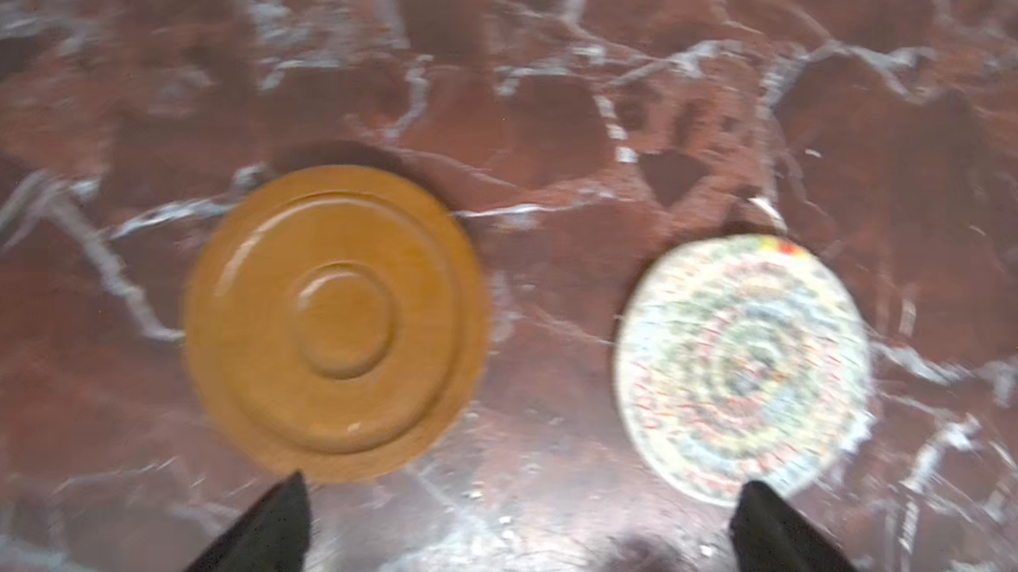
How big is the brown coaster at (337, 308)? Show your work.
Real size ≈ 10.8 cm
Edge pixels: (185, 323), (487, 323)
Size in the image = 487 − 185 = 302 px
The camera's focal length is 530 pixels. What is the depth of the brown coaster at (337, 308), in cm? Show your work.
Distance from the camera = focal length × real size ÷ size in the image = 530 × 10.8 ÷ 302 = 19.0 cm
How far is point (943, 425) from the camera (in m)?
0.231
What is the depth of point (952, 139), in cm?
22.9
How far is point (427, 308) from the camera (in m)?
0.197
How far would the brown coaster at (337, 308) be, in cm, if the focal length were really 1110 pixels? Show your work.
Distance from the camera = focal length × real size ÷ size in the image = 1110 × 10.8 ÷ 302 = 39.7 cm
